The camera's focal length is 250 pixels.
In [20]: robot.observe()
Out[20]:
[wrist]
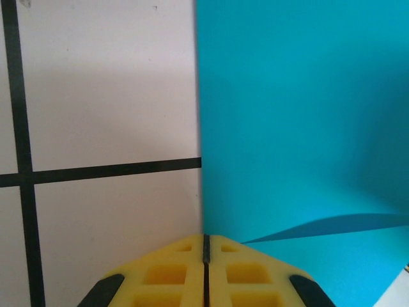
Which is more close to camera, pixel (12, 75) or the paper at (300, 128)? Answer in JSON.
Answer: {"value": "pixel (12, 75)"}
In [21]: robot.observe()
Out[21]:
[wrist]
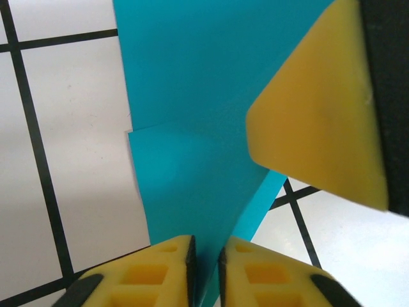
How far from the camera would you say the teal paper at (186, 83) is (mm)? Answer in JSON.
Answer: {"value_mm": 118}
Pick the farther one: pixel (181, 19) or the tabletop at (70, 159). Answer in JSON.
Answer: {"value": "pixel (181, 19)"}
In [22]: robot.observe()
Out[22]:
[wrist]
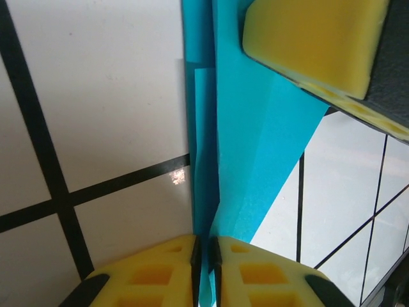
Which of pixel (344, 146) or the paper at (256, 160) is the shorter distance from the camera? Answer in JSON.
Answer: {"value": "paper at (256, 160)"}
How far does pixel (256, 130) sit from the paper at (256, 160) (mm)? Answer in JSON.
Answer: {"value_mm": 12}
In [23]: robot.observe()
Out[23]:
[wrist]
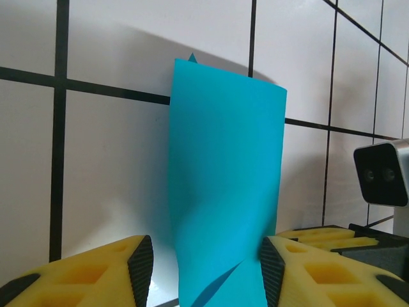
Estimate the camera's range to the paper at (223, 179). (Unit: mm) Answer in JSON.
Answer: {"value_mm": 132}
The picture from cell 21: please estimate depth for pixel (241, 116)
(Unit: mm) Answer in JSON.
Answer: {"value_mm": 117}
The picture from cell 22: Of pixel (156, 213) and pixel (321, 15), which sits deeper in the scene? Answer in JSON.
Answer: {"value": "pixel (156, 213)"}
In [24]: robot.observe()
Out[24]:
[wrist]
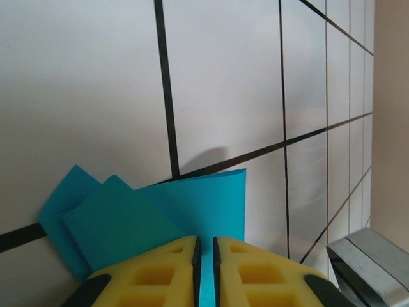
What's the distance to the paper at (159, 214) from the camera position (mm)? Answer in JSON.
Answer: {"value_mm": 81}
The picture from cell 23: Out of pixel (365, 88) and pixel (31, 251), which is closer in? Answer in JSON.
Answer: {"value": "pixel (31, 251)"}
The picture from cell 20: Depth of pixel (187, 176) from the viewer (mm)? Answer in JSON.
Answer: {"value_mm": 96}
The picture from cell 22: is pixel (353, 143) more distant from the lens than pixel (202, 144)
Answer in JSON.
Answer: {"value": true}
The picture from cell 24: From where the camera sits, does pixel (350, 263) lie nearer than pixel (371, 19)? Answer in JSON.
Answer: {"value": true}
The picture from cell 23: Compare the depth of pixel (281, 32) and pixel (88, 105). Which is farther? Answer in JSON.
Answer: {"value": "pixel (281, 32)"}
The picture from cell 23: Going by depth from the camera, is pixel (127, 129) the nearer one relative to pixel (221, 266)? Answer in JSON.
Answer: {"value": true}
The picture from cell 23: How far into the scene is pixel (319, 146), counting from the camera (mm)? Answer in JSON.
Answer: {"value_mm": 205}
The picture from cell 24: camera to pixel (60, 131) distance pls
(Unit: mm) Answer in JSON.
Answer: {"value_mm": 64}
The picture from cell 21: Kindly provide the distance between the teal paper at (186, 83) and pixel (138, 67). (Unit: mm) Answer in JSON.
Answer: {"value_mm": 23}
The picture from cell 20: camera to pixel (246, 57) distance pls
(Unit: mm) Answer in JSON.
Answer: {"value_mm": 103}
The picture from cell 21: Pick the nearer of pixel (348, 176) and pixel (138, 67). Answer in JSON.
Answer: {"value": "pixel (348, 176)"}
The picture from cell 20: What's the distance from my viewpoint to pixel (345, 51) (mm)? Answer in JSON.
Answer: {"value_mm": 120}
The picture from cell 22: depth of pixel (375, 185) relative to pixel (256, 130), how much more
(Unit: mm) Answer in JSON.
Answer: {"value_mm": 93}
